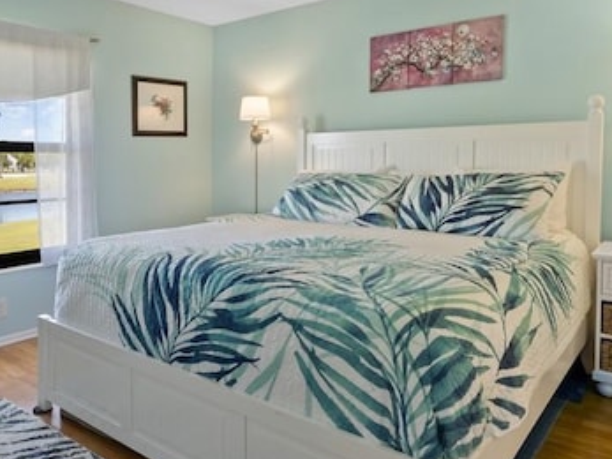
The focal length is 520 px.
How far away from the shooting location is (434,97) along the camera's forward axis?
11.7 feet

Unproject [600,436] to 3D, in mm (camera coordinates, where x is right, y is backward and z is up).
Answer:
(1265, -2438, -882)

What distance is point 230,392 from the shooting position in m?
1.77

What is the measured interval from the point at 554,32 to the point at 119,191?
10.5 ft

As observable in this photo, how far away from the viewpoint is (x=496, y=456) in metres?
1.72

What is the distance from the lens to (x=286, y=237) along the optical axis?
8.40 ft

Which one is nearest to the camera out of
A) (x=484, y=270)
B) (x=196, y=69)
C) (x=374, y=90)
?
(x=484, y=270)

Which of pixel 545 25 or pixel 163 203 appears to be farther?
pixel 163 203

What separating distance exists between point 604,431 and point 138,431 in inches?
79.2

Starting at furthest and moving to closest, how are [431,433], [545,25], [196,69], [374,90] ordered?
[196,69] → [374,90] → [545,25] → [431,433]

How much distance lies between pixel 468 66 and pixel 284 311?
2.48 meters

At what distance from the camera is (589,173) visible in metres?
3.00

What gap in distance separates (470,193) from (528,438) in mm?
1164

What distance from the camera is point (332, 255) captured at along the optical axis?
2134 millimetres

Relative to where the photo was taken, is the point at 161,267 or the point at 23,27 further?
the point at 23,27

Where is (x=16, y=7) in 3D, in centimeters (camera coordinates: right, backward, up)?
(-193, -322, 147)

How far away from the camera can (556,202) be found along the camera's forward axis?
2.79 meters

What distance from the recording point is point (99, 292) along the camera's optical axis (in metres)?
2.21

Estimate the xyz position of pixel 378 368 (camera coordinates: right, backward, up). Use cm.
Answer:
(19, -146, -36)

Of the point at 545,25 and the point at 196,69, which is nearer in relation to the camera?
the point at 545,25

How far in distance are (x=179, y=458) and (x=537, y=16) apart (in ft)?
10.0

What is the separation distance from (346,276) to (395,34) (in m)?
2.50

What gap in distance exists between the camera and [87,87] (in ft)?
11.8
